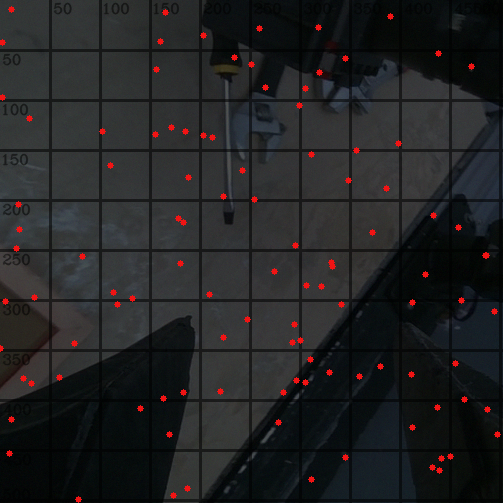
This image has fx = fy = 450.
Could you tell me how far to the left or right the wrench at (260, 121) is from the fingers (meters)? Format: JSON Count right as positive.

{"right_m": -0.039}

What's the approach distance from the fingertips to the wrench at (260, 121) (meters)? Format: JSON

{"estimate_m": 0.252}

